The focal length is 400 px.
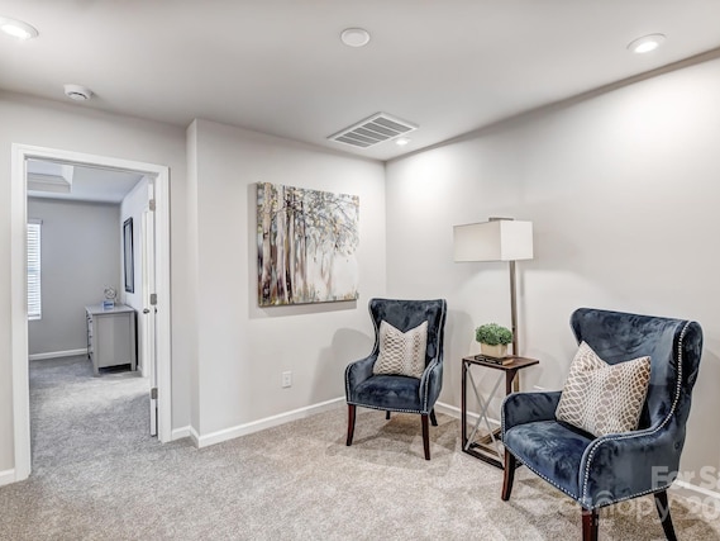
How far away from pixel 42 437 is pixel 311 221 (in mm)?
2718

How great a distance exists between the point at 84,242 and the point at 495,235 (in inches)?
256

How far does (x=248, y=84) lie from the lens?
251 centimetres

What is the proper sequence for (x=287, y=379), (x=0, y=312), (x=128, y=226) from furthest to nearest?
(x=128, y=226), (x=287, y=379), (x=0, y=312)

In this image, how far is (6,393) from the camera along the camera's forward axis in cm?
259

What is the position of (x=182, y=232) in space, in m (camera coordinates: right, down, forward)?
(-1.39, -0.30, 3.23)

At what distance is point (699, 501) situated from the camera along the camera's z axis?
213 cm

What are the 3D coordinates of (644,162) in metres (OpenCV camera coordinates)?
(1.70, -0.64, 2.34)

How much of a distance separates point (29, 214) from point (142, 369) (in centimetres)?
308

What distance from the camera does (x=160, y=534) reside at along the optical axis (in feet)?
6.74

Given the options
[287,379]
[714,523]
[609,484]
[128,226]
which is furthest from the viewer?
[128,226]

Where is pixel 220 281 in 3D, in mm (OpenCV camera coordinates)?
(-1070, 88, 3161)

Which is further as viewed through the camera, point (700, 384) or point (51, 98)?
point (51, 98)

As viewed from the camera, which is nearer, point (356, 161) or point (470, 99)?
point (470, 99)

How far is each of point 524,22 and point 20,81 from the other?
112 inches

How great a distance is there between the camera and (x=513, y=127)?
3.03 meters

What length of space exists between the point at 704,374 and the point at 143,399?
465cm

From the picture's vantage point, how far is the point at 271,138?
344 centimetres

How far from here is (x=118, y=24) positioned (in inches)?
75.0

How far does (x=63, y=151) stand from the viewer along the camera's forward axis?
2766mm

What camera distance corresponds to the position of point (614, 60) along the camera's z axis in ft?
7.14

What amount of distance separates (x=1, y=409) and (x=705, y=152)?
436cm

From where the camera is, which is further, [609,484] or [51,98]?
[51,98]
